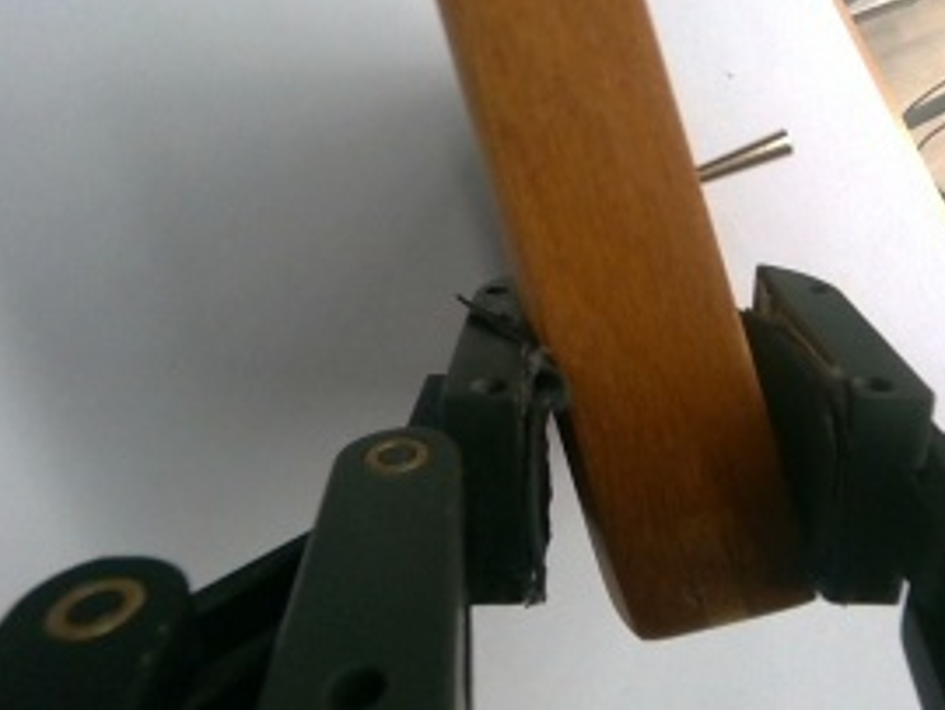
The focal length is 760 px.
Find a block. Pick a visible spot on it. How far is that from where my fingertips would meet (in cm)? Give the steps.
Where the fingertips would meet: at (647, 334), depth ≈ 11.2 cm
Block: at (600, 134), depth ≈ 9.4 cm
Forward = object depth − fingertip depth = 9.4 − 11.2 = -1.8 cm
Right of the fingertips ≈ -0.7 cm
Down from the fingertips ≈ -2.6 cm
Total distance = √(forward² + right² + down²) = √((-1.8)² + (-0.7)² + (-2.6)²) = 3.2 cm
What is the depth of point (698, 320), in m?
0.09
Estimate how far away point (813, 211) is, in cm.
34.1
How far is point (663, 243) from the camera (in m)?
0.09
